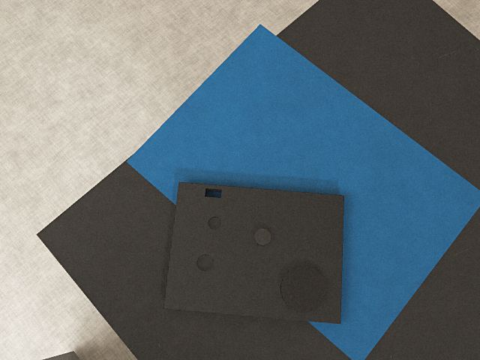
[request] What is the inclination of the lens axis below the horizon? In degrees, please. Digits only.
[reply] 75
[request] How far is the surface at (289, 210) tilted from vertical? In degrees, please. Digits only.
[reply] 90
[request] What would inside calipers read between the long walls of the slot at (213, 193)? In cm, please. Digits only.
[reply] 1.1
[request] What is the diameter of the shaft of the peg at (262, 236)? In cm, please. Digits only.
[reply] 1.9
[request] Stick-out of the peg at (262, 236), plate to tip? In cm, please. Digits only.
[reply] 0.6
